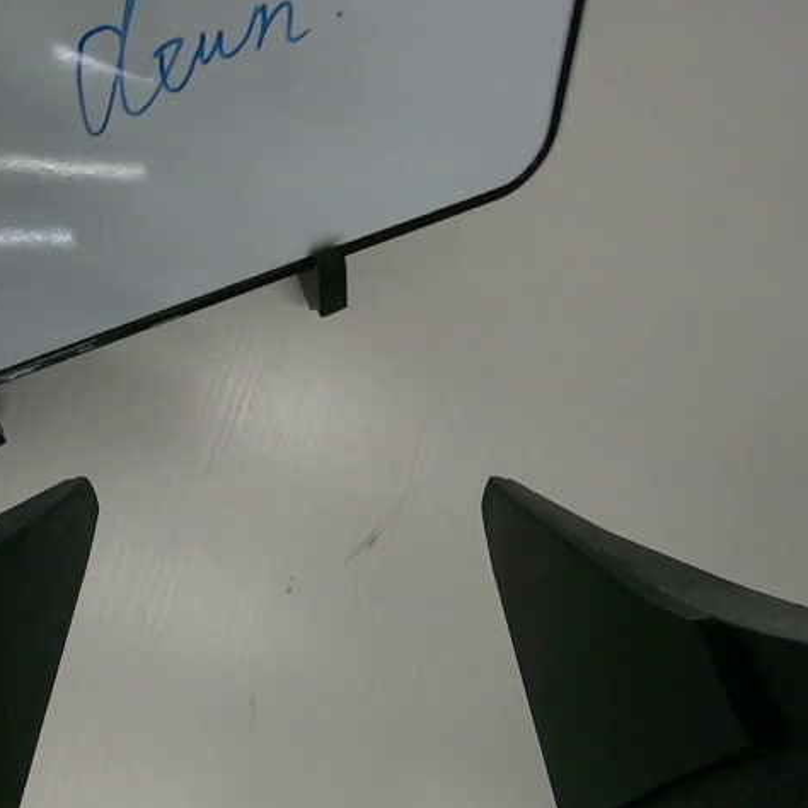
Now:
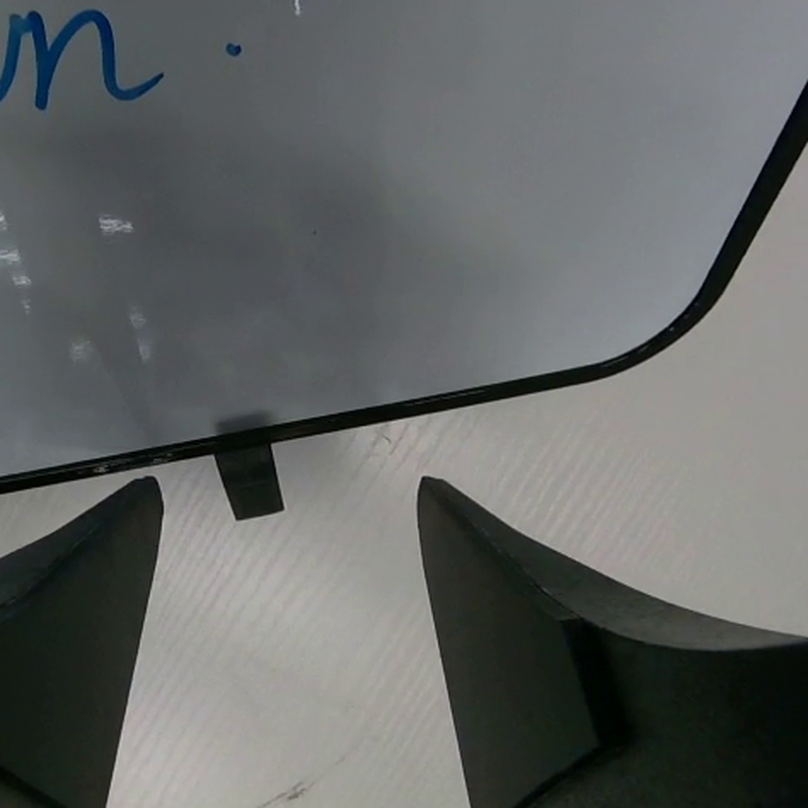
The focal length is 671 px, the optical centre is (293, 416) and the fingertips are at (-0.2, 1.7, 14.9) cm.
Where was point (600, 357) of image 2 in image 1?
[501, 182]
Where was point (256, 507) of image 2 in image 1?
[331, 306]
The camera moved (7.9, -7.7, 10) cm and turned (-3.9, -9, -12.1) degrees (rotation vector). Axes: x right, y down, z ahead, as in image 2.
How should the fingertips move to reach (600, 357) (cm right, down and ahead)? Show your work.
Same point in image 1: (501, 182)
Lens distortion: small
With the camera's turn undone = (501, 182) rotated by (3.9, 9, 12.1) degrees = (685, 177)
Shift in y = 177 - 357 = -180 px
Pixels from centre = 177 - 416 = -239 px
Depth = (focal length * move down - pixels from centre * move ahead) / shift = (671 * (-7.7) - (-239) * 10) / (-180) = (-5166.7 - (-2390)) / (-180) = -2776.7 / (-180) = 15.4 cm
Right of the camera = (x - centre x) * depth / focal length = (600 - 293) * 15.4 / 671 = 7.0 cm
Down from the camera = (y - centre y) * depth / focal length = (357 - 416) * 15.4 / 671 = -1.4 cm
Offset = (right, down, depth) - fingertips = (7.0, -1.4, 15.4) - (-0.2, 1.7, 14.9) = (7.2, -3.1, 0.5) cm
Between the fingers? no
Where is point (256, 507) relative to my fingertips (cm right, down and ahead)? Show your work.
Same point in image 1: (331, 306)
Lens distortion: small
With the camera's turn undone = (331, 306) rotated by (3.9, 9, 12.1) degrees = (467, 278)
Shift in y = 278 - 507 = -229 px
Pixels from centre = 278 - 416 = -138 px
Depth = (focal length * move down - pixels from centre * move ahead) / shift = (671 * (-7.7) - (-138) * 10) / (-229) = (-5166.7 - (-1380)) / (-229) = -3786.7 / (-229) = 16.5 cm
Right of the camera = (x - centre x) * depth / focal length = (256 - 293) * 16.5 / 671 = -0.9 cm
Down from the camera = (y - centre y) * depth / focal length = (507 - 416) * 16.5 / 671 = 2.2 cm
Offset = (right, down, depth) - fingertips = (-0.9, 2.2, 16.5) - (-0.2, 1.7, 14.9) = (-0.7, 0.5, 1.6) cm
Between the fingers? maybe
